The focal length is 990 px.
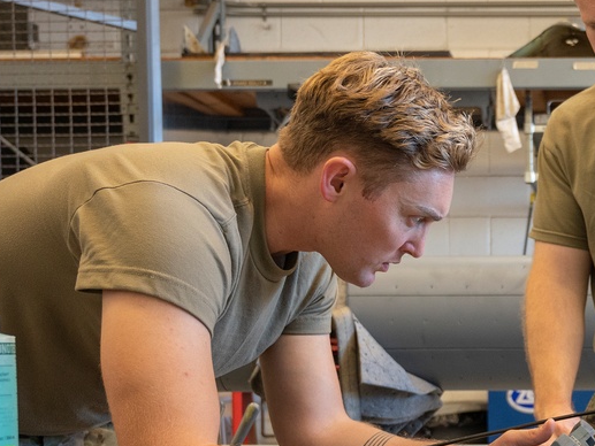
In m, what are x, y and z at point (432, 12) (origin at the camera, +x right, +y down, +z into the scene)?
(0.51, -0.80, 3.75)

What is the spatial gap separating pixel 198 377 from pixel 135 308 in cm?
8

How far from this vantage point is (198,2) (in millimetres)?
3813

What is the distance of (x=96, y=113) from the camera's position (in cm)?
267

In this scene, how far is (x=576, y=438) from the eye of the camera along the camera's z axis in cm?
79

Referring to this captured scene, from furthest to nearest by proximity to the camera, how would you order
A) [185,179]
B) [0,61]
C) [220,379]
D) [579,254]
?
[0,61]
[220,379]
[579,254]
[185,179]

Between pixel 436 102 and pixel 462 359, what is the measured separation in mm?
1228

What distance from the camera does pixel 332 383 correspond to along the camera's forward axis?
1.24 m

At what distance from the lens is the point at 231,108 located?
3.56 metres

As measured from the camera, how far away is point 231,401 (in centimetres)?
276

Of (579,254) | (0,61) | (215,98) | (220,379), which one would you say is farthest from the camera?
(215,98)

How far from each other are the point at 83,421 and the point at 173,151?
0.34 meters

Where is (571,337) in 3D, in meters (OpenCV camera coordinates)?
(0.40, 0.17, 1.43)

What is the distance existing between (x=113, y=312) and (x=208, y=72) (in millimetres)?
1939

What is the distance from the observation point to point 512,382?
2.23 metres

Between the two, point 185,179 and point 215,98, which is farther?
point 215,98

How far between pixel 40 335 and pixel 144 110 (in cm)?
153

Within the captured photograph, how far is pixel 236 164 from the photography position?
3.57ft

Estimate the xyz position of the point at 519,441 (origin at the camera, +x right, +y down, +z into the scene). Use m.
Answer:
(0.23, 0.23, 1.02)

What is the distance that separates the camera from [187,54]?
115 inches

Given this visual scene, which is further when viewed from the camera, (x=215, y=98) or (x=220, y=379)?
(x=215, y=98)

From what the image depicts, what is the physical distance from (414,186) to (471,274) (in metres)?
1.19
